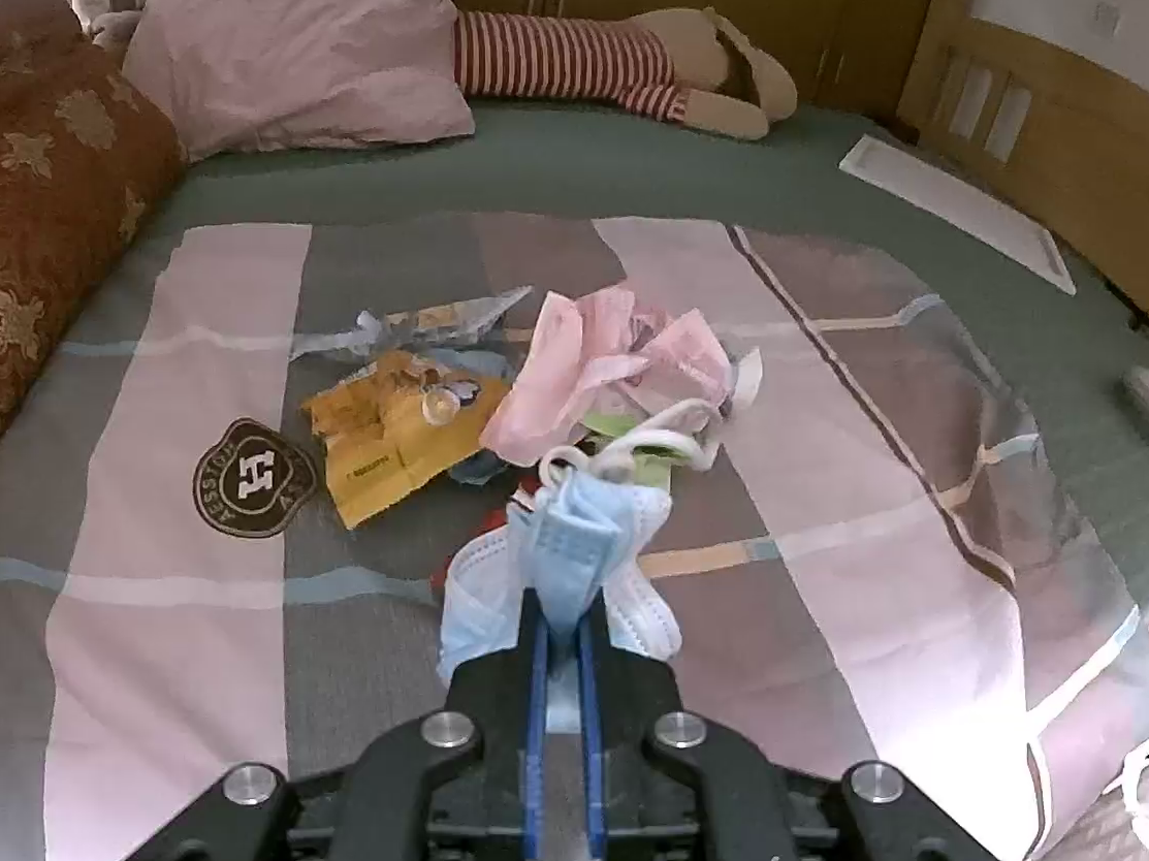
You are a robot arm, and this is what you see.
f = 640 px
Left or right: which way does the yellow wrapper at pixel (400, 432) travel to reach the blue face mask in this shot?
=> right
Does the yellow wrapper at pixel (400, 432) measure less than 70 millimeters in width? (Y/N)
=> N
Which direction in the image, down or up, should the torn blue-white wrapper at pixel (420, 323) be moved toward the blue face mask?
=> down
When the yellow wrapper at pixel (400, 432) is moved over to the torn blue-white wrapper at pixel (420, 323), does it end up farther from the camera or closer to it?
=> farther
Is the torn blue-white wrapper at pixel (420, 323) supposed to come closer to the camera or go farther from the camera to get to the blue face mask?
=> closer
